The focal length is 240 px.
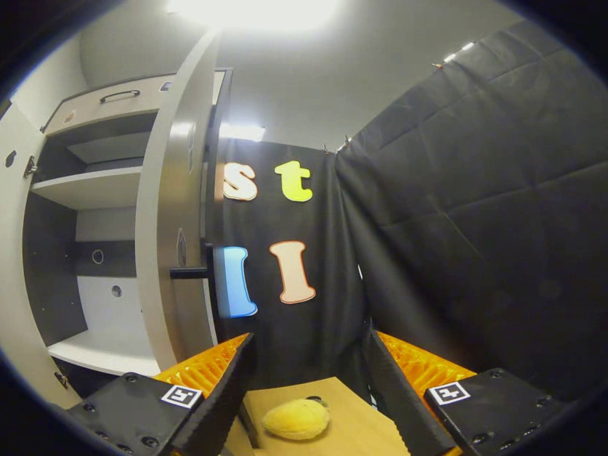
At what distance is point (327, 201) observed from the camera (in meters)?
1.12

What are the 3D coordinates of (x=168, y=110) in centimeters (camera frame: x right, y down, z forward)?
(-9.8, -9.9, 12.8)

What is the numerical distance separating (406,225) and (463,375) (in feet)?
2.54

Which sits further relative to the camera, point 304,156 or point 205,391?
point 304,156

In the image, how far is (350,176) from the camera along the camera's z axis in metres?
1.11

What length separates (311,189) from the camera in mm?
1117

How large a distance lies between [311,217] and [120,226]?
774mm

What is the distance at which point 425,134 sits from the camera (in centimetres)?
68.2

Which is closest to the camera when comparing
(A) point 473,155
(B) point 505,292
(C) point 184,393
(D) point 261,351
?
(C) point 184,393

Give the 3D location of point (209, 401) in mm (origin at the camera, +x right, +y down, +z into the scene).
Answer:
(-38, 77, 62)

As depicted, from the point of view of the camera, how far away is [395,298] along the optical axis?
805 mm

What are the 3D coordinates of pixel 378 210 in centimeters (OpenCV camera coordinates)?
(30.8, -8.2, 92.1)

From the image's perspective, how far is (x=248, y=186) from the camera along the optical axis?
3.122ft

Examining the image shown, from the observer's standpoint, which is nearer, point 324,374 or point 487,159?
point 487,159

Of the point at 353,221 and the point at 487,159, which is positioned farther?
the point at 353,221

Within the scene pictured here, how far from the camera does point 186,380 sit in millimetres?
76

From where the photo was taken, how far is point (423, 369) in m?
0.08

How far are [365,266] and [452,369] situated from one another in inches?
36.07

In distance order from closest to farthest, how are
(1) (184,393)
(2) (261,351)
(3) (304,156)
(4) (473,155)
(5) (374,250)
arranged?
(1) (184,393), (4) (473,155), (2) (261,351), (5) (374,250), (3) (304,156)

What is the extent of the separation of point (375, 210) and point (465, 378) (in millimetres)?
919

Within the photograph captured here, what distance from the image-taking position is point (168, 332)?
0.358ft

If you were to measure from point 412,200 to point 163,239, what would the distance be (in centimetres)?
79.3

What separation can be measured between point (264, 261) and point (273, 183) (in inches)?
16.13
